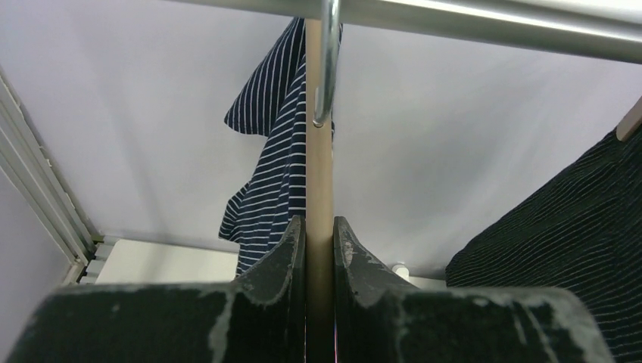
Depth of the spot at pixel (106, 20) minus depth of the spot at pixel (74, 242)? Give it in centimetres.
That's about -22.3 cm.

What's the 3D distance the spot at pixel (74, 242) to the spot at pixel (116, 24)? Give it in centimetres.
About 38.9 cm, straight-line.

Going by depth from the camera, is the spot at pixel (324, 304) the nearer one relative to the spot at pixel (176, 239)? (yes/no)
yes

